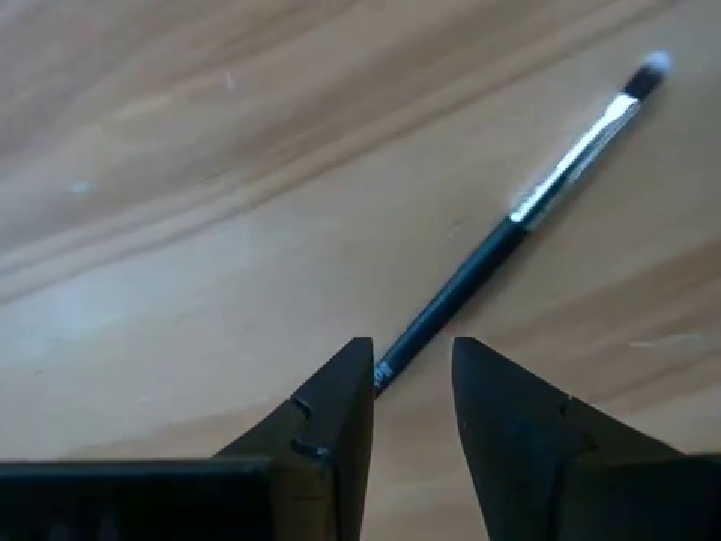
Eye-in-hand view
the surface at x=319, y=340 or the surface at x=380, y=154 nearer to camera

The nearer one is the surface at x=380, y=154.

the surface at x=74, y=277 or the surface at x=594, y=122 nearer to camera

The nearer one is the surface at x=594, y=122.

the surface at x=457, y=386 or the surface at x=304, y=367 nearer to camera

The nearer one is the surface at x=457, y=386.

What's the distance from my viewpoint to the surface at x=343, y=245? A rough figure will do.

It's roughly 0.11 metres from the lens.

